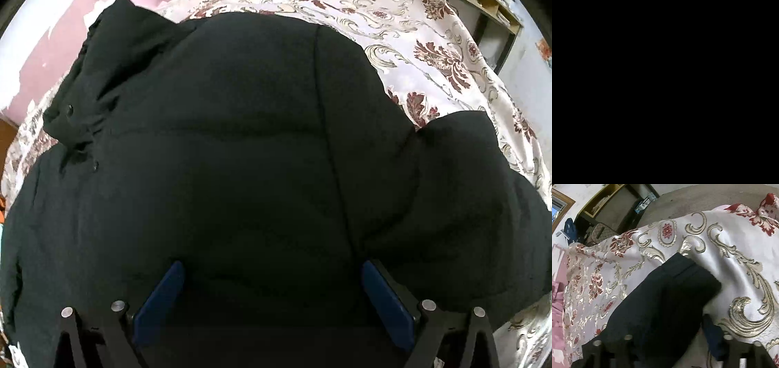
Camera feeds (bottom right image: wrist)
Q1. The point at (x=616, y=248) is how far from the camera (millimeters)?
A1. roughly 304 mm

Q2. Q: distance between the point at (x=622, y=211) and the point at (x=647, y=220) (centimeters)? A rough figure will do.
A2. roughly 42 cm

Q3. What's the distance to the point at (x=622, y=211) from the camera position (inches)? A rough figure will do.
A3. roughly 44 in

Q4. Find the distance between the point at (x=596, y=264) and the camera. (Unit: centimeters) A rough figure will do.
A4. roughly 40 cm

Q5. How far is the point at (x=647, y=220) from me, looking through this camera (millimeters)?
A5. roughly 1087 mm

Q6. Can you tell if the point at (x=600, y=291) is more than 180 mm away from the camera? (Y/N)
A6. Y

